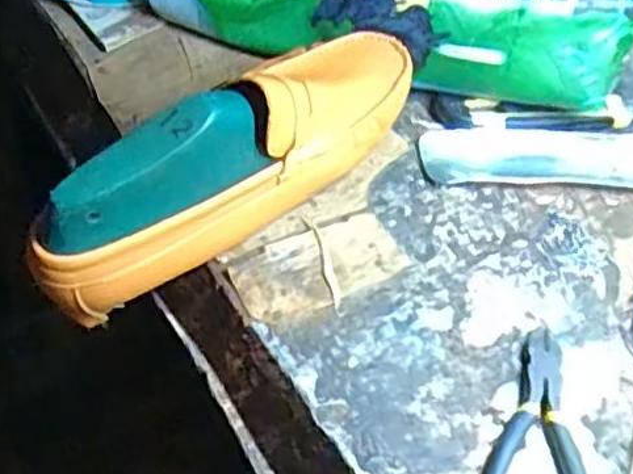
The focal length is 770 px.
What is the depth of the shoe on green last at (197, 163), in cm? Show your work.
Edges: (36, 279), (408, 48)
Real span ≈ 28.0 cm
Span in the image = sqrt((408 - 36)^2 + (279 - 48)^2) = 438 px
Depth = focal length * real span / span in the image = 770 * 28.0 / 438 = 49.2 cm
